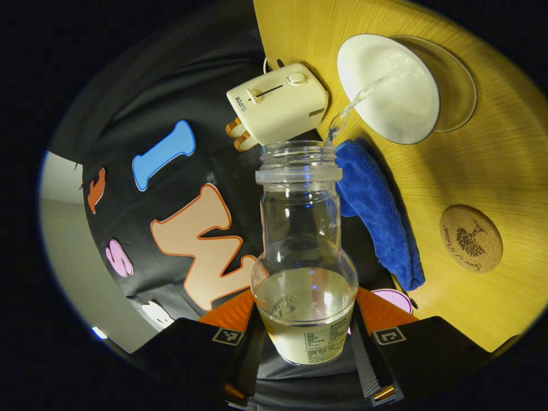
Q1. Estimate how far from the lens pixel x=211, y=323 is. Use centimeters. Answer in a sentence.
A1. Its depth is about 7.7 cm.

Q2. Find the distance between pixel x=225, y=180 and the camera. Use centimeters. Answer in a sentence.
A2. Its depth is about 52.0 cm.

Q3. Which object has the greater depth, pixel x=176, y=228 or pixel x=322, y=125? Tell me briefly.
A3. Pixel x=176, y=228.

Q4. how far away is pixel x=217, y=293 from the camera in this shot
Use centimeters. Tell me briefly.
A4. About 52.2 cm.

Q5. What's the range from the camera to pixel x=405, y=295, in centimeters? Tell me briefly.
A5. About 34.2 cm.

